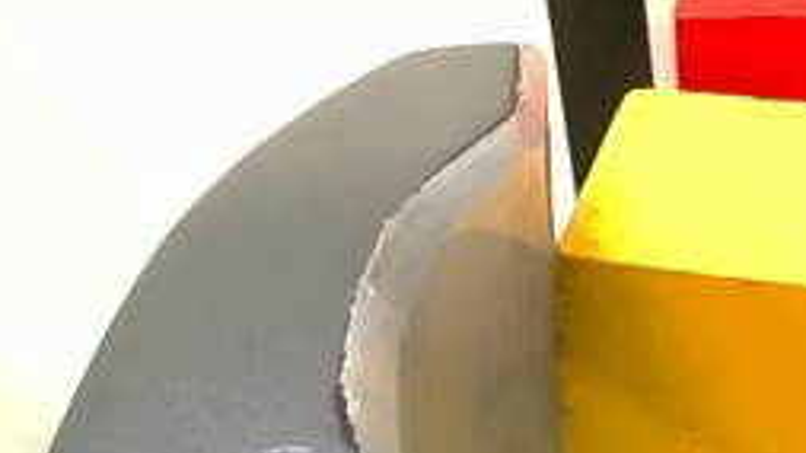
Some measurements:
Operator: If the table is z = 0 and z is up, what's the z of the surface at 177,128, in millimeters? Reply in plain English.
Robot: Its height is 0 mm.
